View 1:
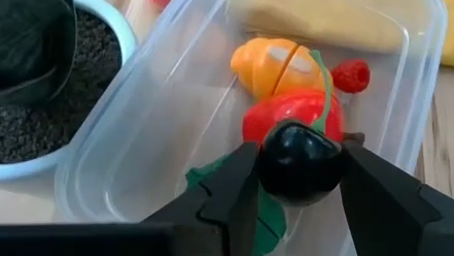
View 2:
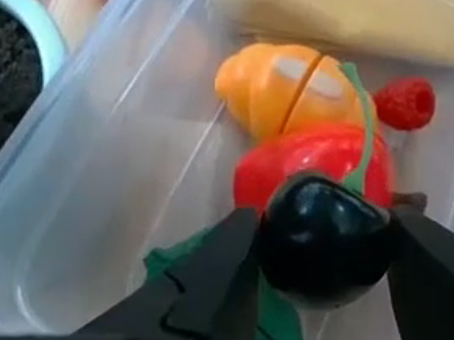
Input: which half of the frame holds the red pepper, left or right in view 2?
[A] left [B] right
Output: [B] right
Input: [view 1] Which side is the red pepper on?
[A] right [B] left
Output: [A] right
